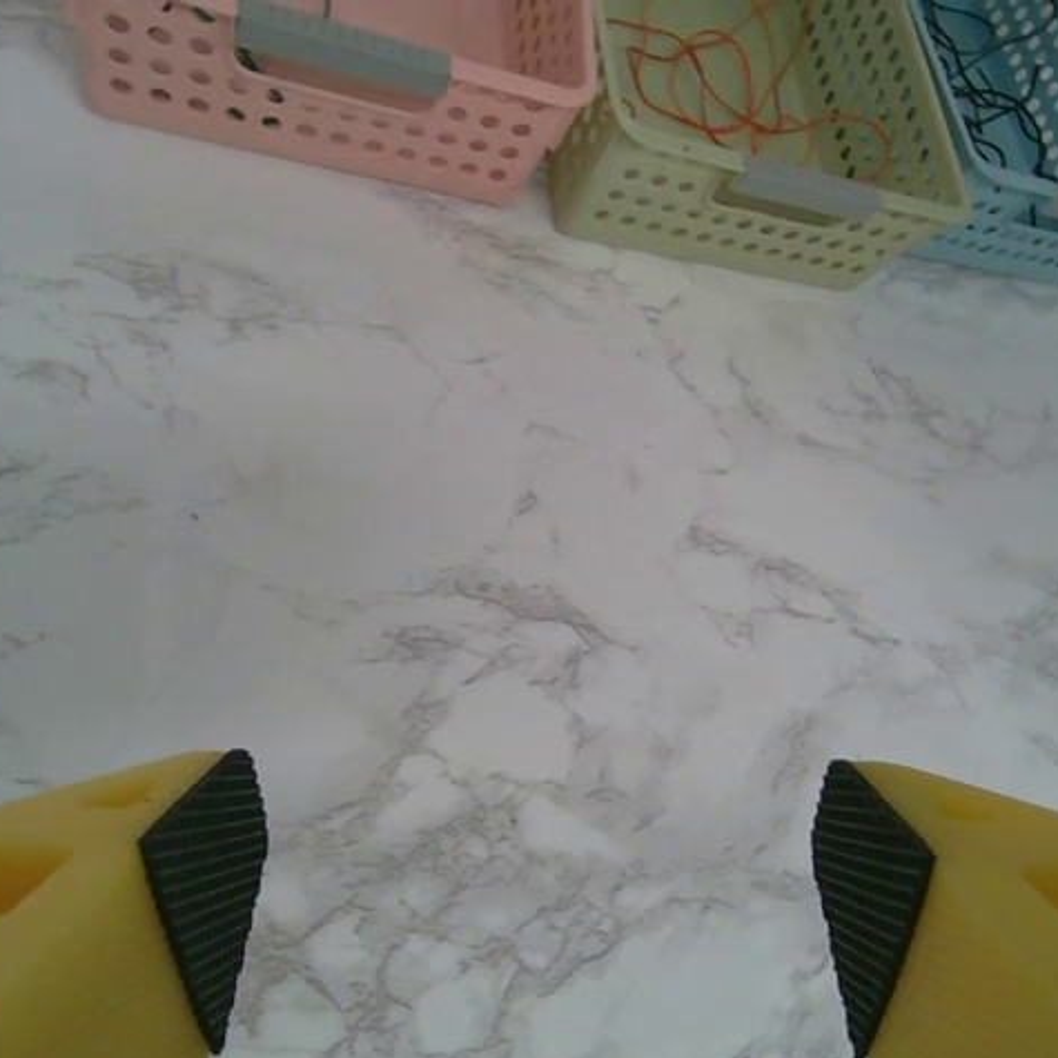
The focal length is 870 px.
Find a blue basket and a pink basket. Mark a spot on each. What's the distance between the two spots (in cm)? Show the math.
Blue basket: at (1043, 228), depth ≈ 52.6 cm
Pink basket: at (163, 67), depth ≈ 34.1 cm
Offset in the image plane ≈ 45.9 cm
Depth offset = 52.6 - 34.1 = 18.5 cm
Total distance = sqrt(offset in the image plane^2 + depth offset^2) = sqrt(45.9^2 + 18.5^2) = 49.5 cm
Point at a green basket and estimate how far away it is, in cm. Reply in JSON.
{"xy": [816, 210], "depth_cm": 42.9}
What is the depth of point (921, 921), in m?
0.076
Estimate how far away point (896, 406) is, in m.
0.493
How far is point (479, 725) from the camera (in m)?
0.335
